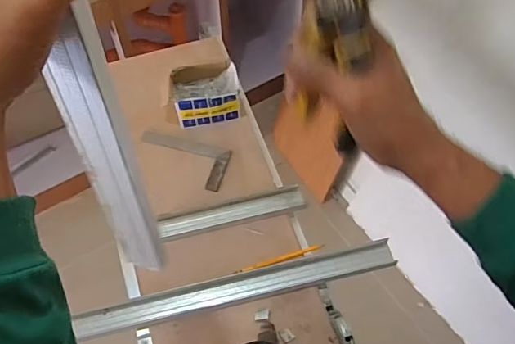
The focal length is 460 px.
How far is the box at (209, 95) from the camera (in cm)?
96.2
